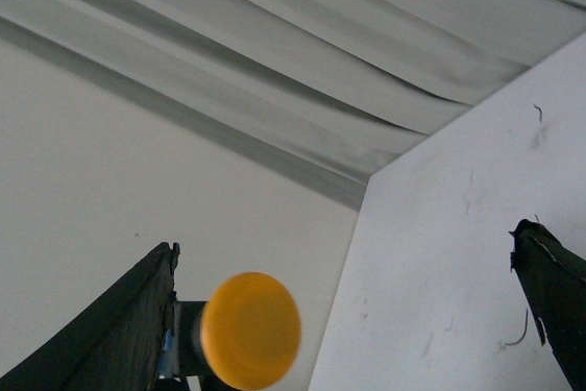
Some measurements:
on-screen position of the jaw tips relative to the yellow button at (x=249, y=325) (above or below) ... above
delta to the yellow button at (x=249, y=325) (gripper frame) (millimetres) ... 23 to the left; 50 down; 15 forward
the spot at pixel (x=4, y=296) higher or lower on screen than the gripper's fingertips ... lower
